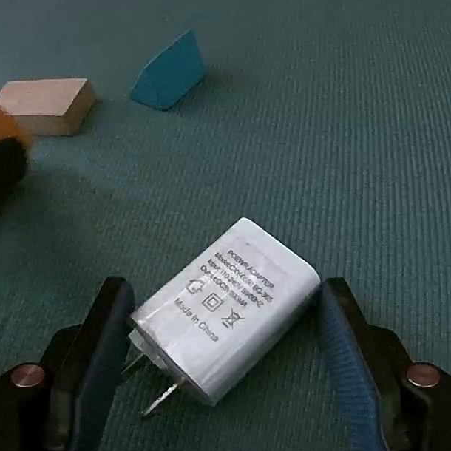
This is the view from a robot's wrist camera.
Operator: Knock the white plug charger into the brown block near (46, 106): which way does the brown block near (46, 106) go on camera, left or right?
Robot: left
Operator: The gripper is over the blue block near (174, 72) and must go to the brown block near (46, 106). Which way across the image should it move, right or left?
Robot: left
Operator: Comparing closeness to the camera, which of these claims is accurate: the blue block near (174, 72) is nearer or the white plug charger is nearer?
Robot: the white plug charger is nearer
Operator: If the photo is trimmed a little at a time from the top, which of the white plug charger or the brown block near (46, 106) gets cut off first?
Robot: the brown block
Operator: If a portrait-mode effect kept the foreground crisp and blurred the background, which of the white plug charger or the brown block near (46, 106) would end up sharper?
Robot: the white plug charger
